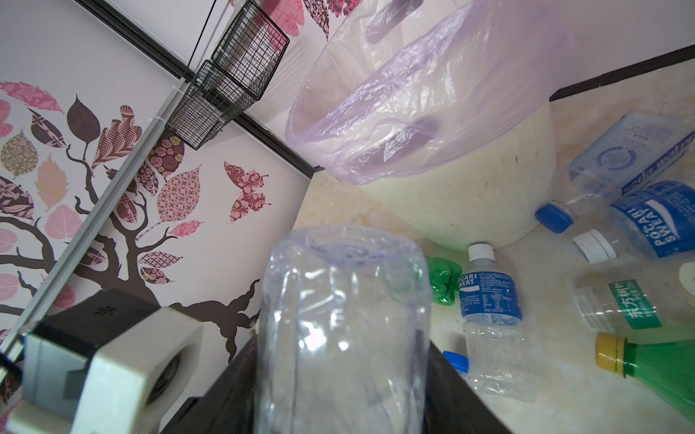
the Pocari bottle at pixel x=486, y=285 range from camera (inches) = 11.4
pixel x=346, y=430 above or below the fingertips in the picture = below
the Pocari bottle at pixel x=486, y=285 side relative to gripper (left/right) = right
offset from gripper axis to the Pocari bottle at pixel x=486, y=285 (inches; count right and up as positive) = [7.1, -4.8]
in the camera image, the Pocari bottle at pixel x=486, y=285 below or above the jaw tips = above
